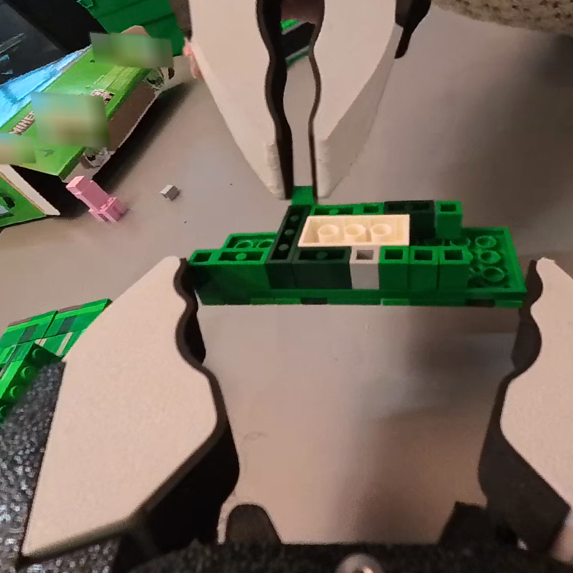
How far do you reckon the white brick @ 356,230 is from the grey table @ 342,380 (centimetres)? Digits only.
8.0
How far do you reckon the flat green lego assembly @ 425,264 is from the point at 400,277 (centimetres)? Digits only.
0.8
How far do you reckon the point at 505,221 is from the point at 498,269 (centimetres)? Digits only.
9.2
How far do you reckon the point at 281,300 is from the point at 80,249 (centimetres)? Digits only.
30.7
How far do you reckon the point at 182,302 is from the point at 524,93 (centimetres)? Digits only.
25.0
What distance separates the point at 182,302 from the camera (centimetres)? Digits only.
10.7
